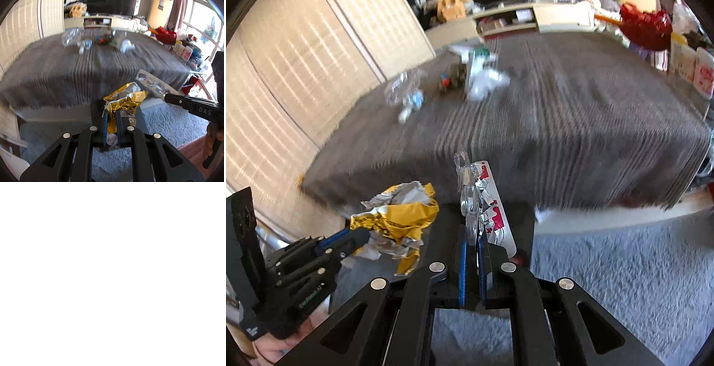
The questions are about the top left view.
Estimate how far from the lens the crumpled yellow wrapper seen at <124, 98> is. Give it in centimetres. 12.1 centimetres or so.
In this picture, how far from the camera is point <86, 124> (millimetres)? That's 460 millimetres.
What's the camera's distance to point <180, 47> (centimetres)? 41.3 centimetres from the camera.
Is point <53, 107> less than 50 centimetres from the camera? yes
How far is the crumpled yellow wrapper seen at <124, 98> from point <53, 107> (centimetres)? About 28.1 centimetres apart.
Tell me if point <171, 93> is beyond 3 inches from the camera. yes
